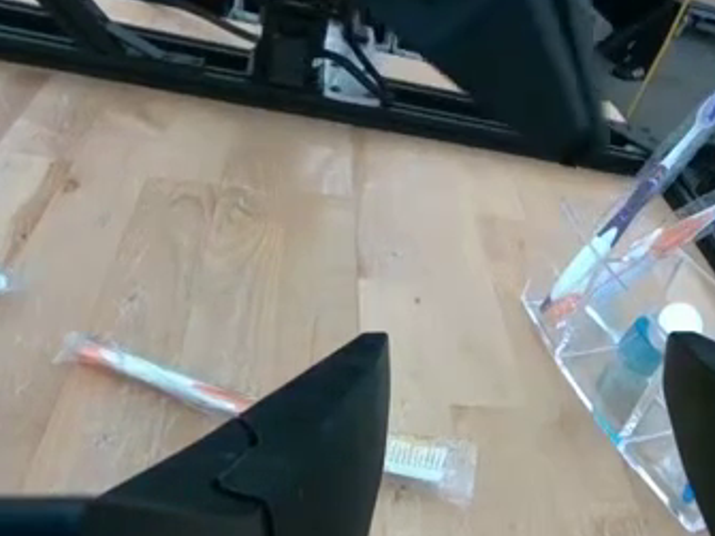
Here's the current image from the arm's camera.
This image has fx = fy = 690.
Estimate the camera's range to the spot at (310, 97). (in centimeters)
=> approx. 59.3 cm
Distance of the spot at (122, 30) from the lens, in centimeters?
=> approx. 58.0 cm
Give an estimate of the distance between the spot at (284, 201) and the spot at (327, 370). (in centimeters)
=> approx. 40.9 cm
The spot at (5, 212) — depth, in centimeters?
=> approx. 43.0 cm
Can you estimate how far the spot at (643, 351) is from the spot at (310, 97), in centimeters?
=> approx. 35.8 cm
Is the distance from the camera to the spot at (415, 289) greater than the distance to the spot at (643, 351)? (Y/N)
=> Y
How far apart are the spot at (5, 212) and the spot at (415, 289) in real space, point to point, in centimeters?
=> approx. 24.4 cm
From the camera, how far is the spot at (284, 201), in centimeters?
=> approx. 49.3 cm
